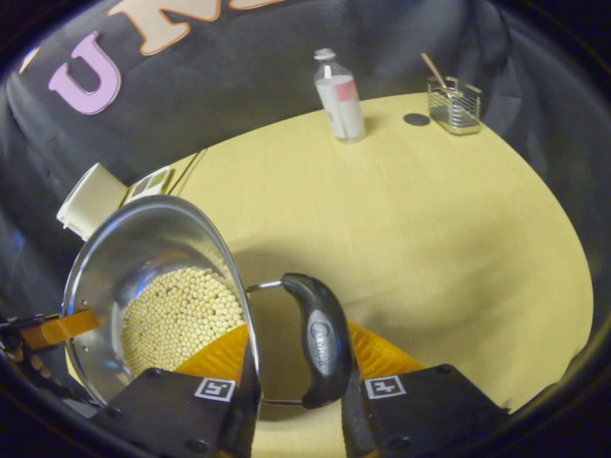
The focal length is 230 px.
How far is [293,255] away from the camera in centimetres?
27.4

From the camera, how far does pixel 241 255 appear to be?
11.64 inches

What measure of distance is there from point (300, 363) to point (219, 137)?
1.854 feet

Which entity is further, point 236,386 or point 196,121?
point 196,121

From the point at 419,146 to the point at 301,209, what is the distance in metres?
0.229

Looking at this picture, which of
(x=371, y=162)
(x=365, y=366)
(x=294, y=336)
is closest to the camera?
(x=365, y=366)

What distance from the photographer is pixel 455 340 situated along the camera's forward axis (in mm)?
162

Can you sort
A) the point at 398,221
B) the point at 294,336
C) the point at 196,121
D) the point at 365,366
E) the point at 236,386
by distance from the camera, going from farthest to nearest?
the point at 196,121
the point at 398,221
the point at 294,336
the point at 365,366
the point at 236,386

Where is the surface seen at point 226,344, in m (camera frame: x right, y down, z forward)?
(-0.040, 0.068, 0.097)

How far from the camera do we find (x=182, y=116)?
1.387 feet

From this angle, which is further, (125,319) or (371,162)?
(371,162)

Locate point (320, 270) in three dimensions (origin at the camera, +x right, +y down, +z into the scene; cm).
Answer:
(1.7, 5.3, 25.3)

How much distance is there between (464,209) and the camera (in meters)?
0.236

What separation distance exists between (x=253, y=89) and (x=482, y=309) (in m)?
0.576

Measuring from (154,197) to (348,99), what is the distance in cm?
30.4

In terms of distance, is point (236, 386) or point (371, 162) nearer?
point (236, 386)

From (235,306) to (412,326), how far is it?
16.8 centimetres

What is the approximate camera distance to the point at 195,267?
20.5 cm

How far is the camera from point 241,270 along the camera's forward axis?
0.281m

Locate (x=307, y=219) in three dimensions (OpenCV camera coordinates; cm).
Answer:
(0.2, -1.4, 29.9)

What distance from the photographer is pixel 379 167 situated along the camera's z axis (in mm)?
316

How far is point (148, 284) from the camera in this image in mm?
209

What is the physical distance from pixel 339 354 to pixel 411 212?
226mm
